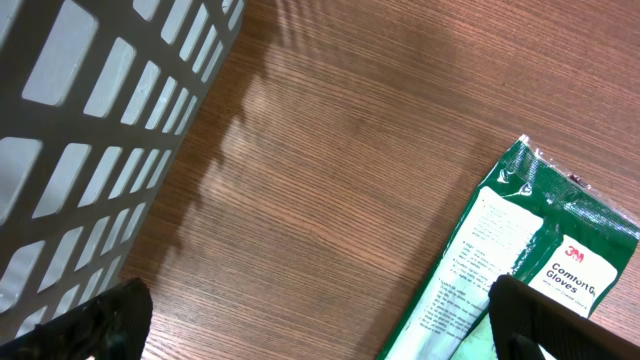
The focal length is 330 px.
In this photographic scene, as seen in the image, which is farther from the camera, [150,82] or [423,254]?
[423,254]

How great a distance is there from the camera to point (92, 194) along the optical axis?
0.148 m

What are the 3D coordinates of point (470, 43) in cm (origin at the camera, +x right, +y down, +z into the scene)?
(11.7, -10.8, 25.4)

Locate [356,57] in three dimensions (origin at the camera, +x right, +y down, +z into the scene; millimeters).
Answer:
(27, -96, 251)

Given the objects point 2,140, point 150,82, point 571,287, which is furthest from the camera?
point 571,287

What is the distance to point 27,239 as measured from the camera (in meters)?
0.117

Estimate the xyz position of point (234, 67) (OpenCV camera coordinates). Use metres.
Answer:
(-0.067, -0.087, 0.248)

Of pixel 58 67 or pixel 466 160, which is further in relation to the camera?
pixel 466 160

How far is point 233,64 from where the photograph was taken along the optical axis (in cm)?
24.8

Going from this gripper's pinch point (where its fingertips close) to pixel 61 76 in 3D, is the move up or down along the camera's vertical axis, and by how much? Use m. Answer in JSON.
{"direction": "up", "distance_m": 0.065}

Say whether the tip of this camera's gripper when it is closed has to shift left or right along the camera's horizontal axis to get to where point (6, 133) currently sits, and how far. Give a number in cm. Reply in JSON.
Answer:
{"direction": "left", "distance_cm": 8.4}

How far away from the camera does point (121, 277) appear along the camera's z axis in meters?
0.249

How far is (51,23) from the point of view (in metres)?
0.084

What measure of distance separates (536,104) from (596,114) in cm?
5.0

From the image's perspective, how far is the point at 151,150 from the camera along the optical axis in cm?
19.3

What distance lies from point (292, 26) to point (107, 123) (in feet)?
0.541

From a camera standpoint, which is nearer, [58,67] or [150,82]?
[58,67]

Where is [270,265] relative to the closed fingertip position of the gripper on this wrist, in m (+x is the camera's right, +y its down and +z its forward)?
(-0.039, 0.032, 0.157)

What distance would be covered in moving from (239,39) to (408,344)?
0.879 ft

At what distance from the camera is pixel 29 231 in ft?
0.380

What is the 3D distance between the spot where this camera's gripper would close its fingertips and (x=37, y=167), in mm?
99

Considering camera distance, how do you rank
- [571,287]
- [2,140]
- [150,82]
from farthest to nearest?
[571,287] > [150,82] > [2,140]

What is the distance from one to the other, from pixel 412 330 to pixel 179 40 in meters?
0.246

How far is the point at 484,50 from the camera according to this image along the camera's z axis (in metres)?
0.254

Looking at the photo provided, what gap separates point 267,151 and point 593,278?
0.886ft

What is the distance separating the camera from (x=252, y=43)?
0.249 m

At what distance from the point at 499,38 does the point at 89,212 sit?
0.982 feet
